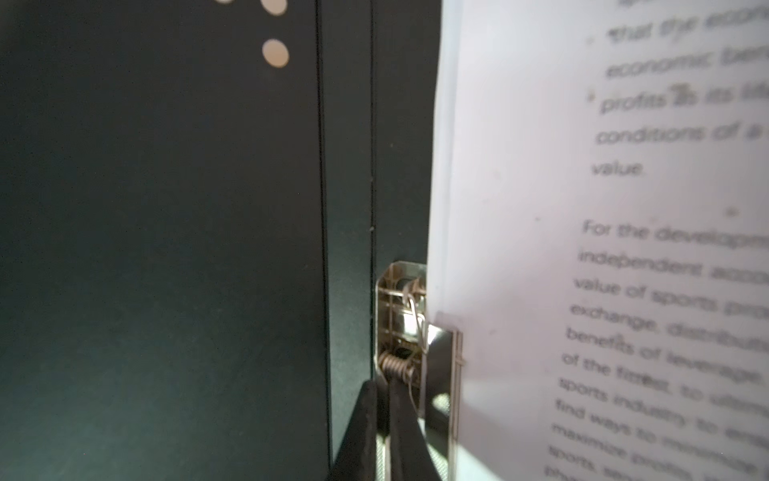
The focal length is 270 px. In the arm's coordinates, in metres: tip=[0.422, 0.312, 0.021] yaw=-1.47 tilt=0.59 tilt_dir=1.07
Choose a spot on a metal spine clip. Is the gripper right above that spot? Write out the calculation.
Metal spine clip: at (401, 317)
Going straight down, the gripper lands at: (378, 395)
Offset right in the image ~ 0.006 m
Offset up in the image ~ 0.027 m
Image right, in the arm's axes = (cos(yaw), sin(yaw)) = (cos(-1.47), sin(-1.47)) = (0.101, -0.995)
Image up, in the arm's axes = (-sin(yaw), cos(yaw)) = (0.995, 0.101)
Move = offset right * image right + offset up * image up = 0.006 * (0.101, -0.995) + 0.027 * (0.995, 0.101) = (0.027, -0.003) m
Target = tip + move = (0.422, 0.312) + (0.027, -0.003) = (0.449, 0.309) m
Length of the move = sqrt(0.027**2 + (-0.003)**2) = 0.027 m
Lined up (within 0.02 m)? 0.027 >= 0.02, so no
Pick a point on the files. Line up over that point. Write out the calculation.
Files: at (583, 209)
Going straight down, the gripper lands at: (378, 395)
Offset right in the image ~ 0.054 m
Offset up in the image ~ 0.062 m
Image right, in the arm's axes = (cos(yaw), sin(yaw)) = (cos(-1.47), sin(-1.47)) = (0.101, -0.995)
Image up, in the arm's axes = (-sin(yaw), cos(yaw)) = (0.995, 0.101)
Move = offset right * image right + offset up * image up = 0.054 * (0.101, -0.995) + 0.062 * (0.995, 0.101) = (0.067, -0.047) m
Target = tip + move = (0.422, 0.312) + (0.067, -0.047) = (0.489, 0.265) m
Length of the move = sqrt(0.067**2 + (-0.047)**2) = 0.082 m
Already lined up (within 0.02 m)? 0.082 >= 0.02, so no
